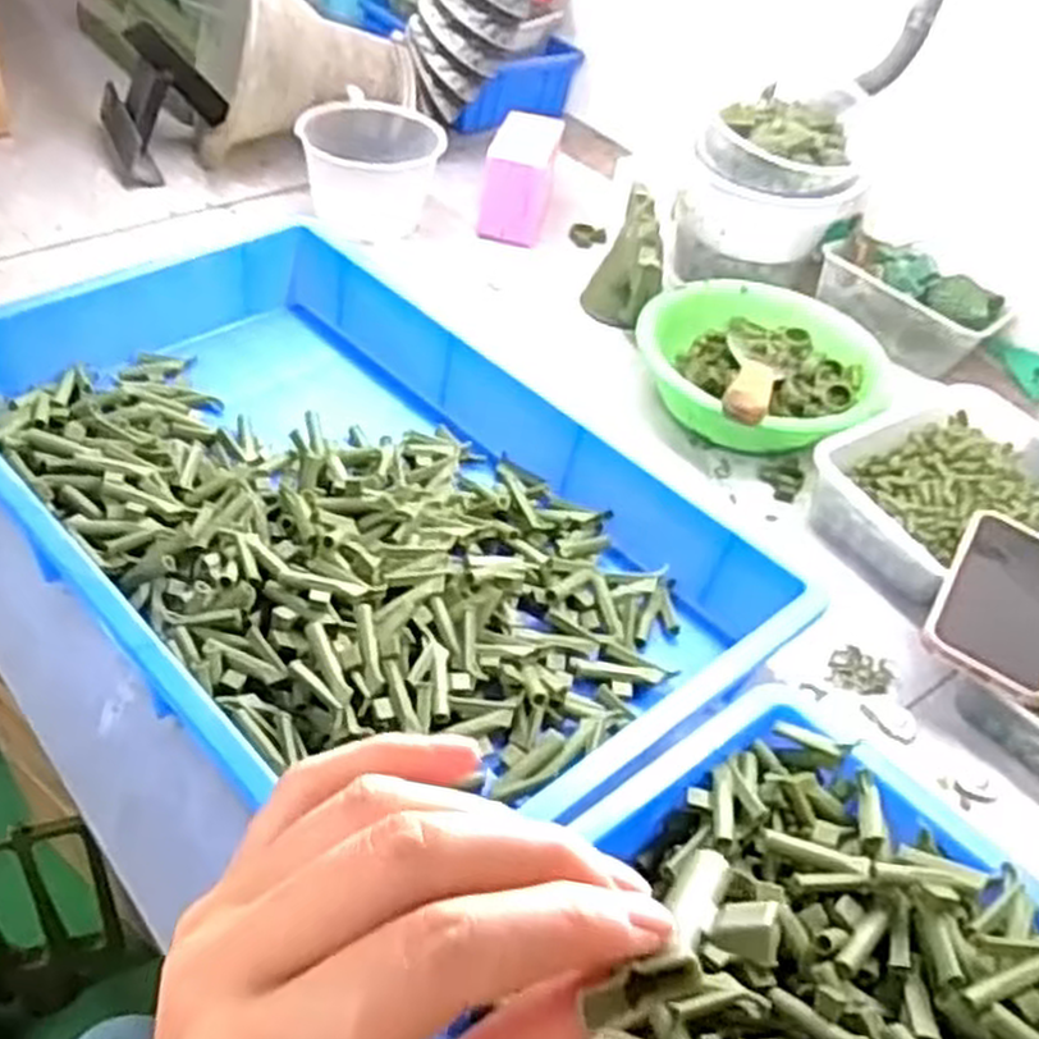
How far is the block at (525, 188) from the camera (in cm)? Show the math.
Edge pixels: (529, 112), (504, 244)
Actual span ≈ 14.0 cm
Span in pixels = √((529 − 504)² + (244 − 112)²) = 134 px
Focal length ≈ 990 px
Depth = focal length × actual span / span in pixels = 990 × 14.0 / 134 = 103.4 cm
